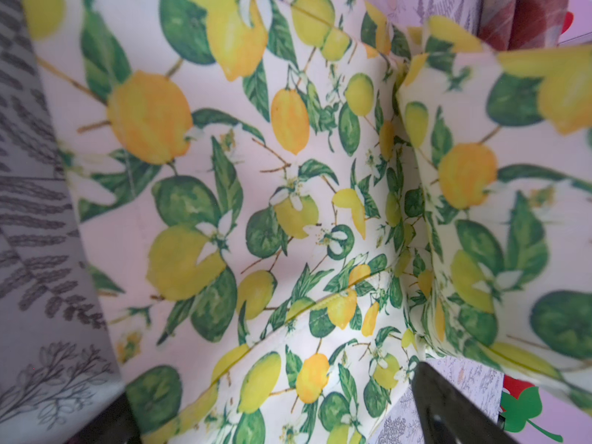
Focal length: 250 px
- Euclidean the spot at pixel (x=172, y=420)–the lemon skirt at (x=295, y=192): 8.9 cm
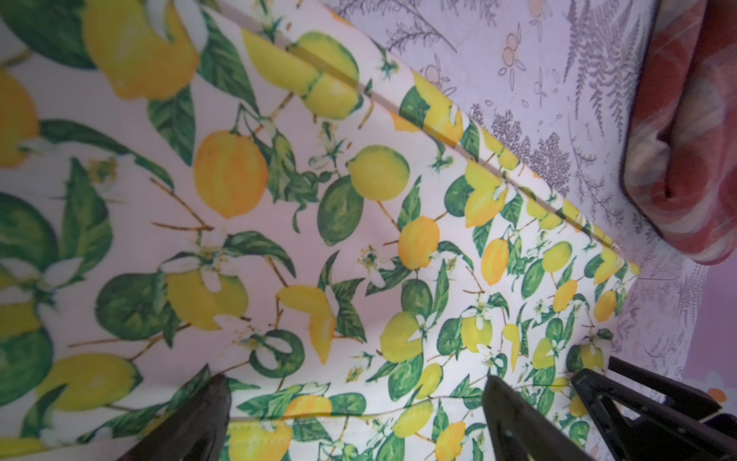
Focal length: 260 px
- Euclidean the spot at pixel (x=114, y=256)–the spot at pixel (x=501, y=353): 18.9 cm
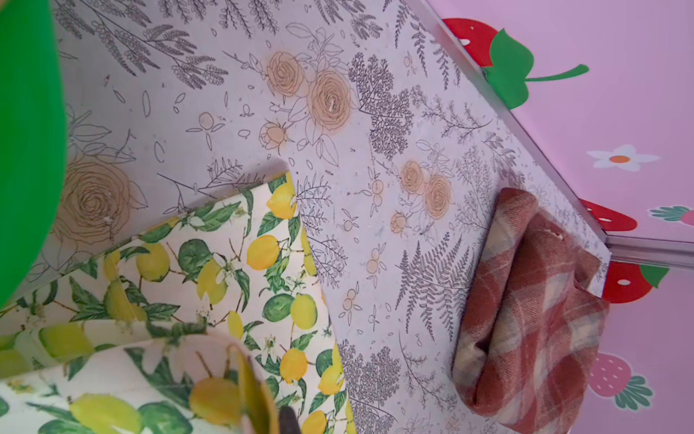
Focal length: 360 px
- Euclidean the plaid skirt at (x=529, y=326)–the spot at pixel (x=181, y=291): 35.1 cm
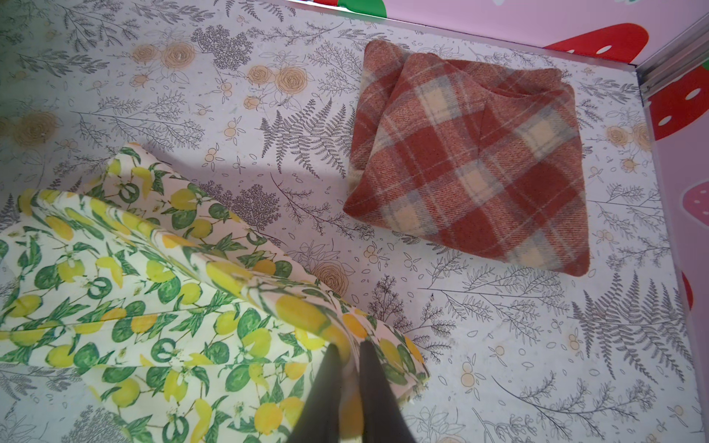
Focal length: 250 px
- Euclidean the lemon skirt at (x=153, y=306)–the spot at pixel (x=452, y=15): 50.3 cm
